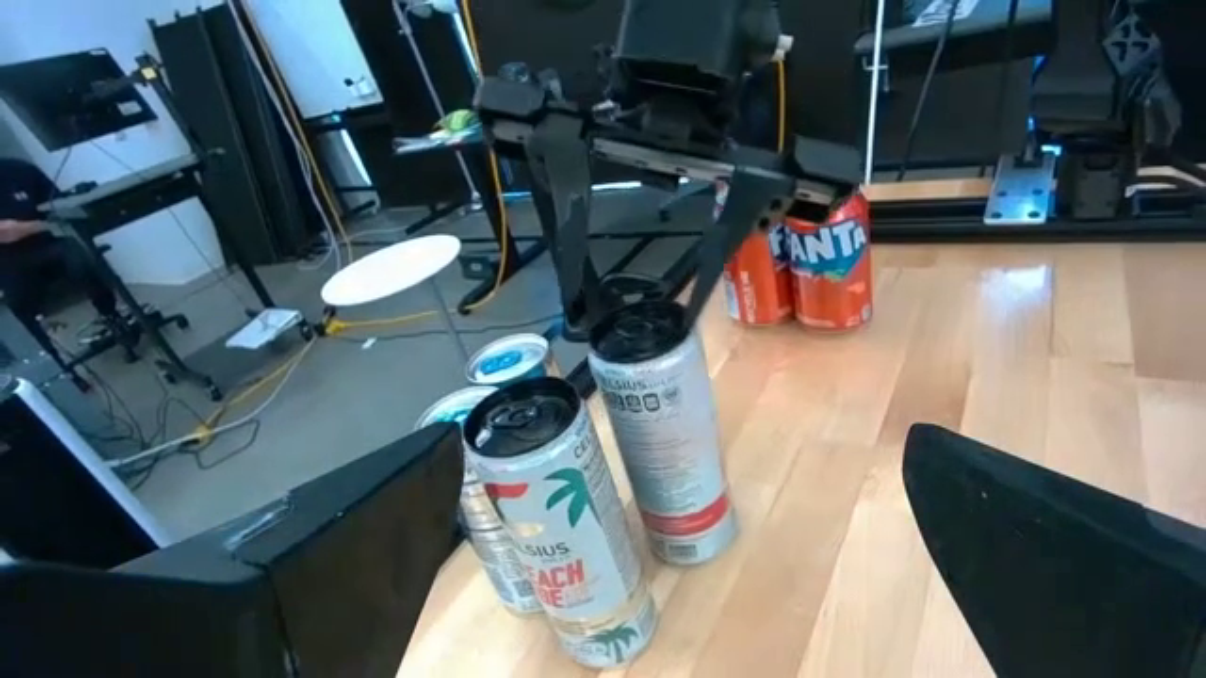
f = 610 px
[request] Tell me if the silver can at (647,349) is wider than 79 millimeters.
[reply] No
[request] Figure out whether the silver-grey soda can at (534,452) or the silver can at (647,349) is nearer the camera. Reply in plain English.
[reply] Between the silver can at (647,349) and the silver-grey soda can at (534,452), the one closer to the camera is the silver-grey soda can.
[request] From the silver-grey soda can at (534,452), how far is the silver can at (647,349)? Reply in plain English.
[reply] The Euclidean distance from the silver-grey soda can at (534,452) to the silver can at (647,349) measures 80 millimeters.
